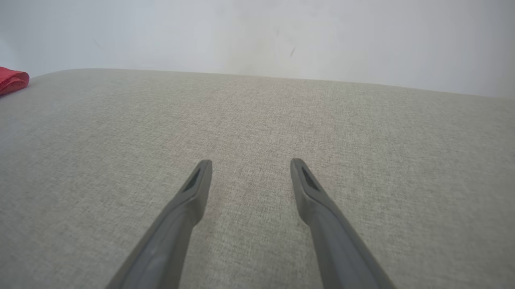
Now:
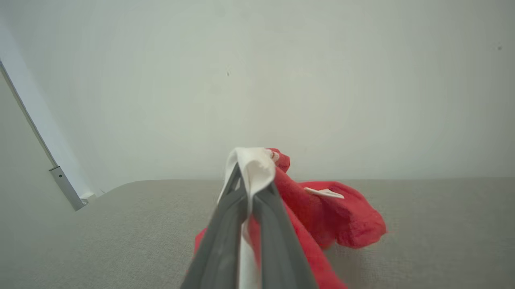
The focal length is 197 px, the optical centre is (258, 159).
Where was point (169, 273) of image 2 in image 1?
[40, 154]
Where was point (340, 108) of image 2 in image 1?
out of view
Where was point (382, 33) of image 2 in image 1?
out of view
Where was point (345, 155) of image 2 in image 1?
[340, 57]
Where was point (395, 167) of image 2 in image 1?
[397, 82]
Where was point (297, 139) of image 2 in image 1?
[284, 23]
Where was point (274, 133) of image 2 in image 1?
[253, 11]
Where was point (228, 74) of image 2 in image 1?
out of view
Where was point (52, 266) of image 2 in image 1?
out of view
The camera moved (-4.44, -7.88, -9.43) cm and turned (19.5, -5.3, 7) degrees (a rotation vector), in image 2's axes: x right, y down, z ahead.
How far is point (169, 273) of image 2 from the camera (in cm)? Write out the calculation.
Match in image 1: (40, 154)
Lens distortion: too large to triangulate
Estimated depth ≈ 25.2 cm
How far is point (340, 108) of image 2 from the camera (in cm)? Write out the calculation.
Match in image 1: out of view, so can't triangulate
Estimated depth ≈ 49.2 cm
